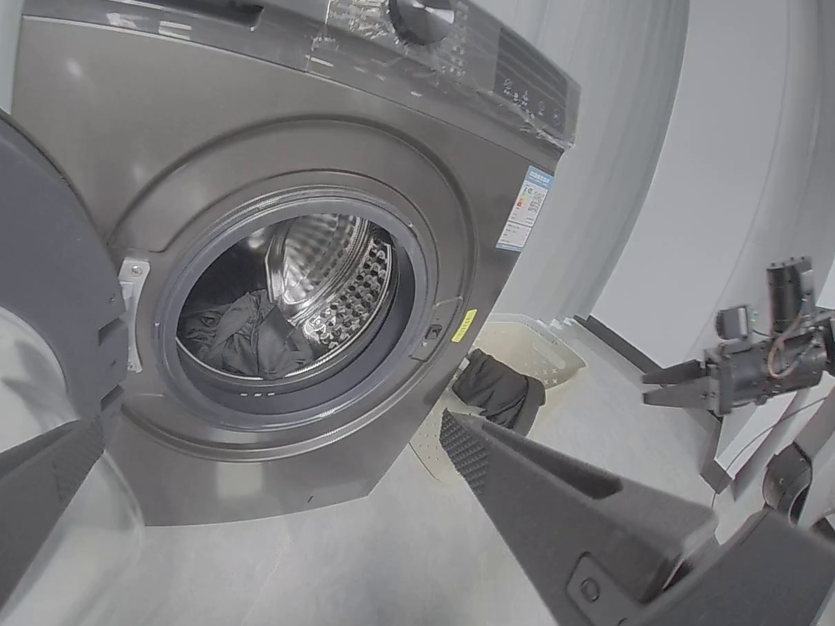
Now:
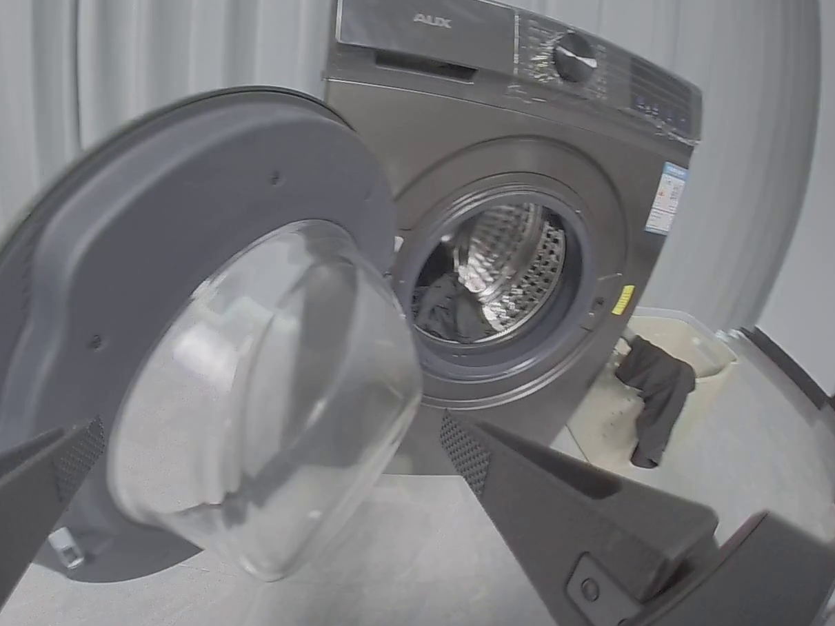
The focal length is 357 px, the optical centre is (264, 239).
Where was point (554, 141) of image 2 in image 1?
[381, 129]
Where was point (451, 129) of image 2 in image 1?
[219, 99]
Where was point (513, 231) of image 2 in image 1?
[334, 243]
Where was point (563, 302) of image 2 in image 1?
[391, 329]
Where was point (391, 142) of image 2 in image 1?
[120, 117]
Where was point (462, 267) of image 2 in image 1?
[275, 277]
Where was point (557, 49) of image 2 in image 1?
out of view
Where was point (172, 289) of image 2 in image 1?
out of view
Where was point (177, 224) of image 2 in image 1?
out of view
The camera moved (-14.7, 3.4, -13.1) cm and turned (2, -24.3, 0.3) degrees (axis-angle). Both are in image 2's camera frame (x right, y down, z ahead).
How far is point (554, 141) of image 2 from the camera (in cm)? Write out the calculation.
In image 1: (381, 129)
Lens distortion: too large to triangulate
Estimated depth ≈ 37.2 cm
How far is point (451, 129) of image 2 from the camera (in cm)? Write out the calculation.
In image 1: (219, 99)
Lens distortion: too large to triangulate
Estimated depth ≈ 38.5 cm
